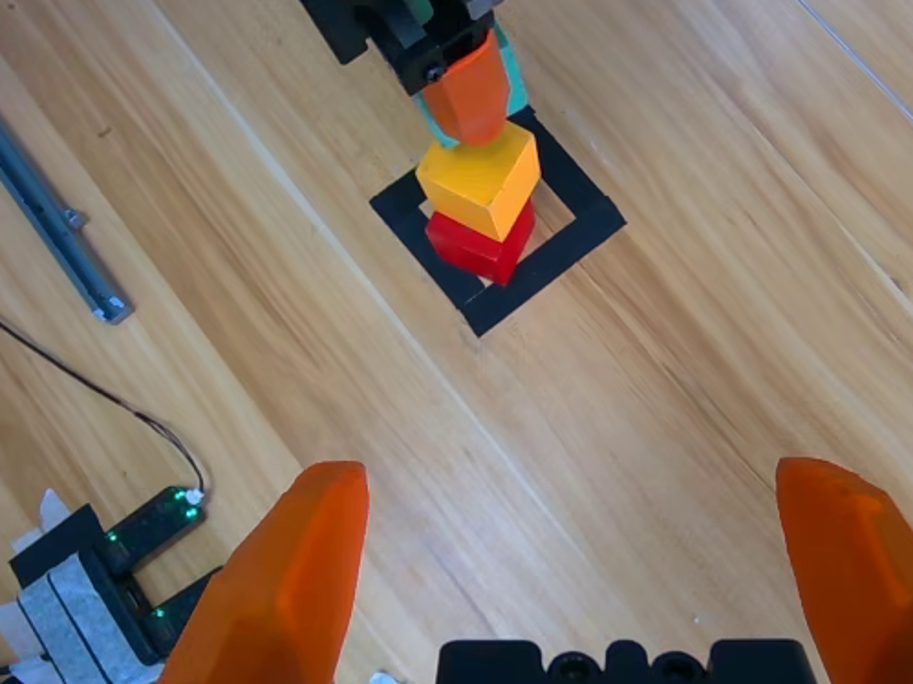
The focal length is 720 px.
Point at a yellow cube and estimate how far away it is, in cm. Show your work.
Location: (474, 183)
Opposite edges: (433, 145), (529, 196)
Apparent span = √((529 - 433)² + (196 - 145)²) = 109 px
Physical span ≈ 5.0 cm
Depth = focal length · physical span / apparent span = 720 · 5.0 / 109 = 33.0 cm
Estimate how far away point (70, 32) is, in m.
0.425
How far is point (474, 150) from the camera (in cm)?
31.6
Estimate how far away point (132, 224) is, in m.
0.410
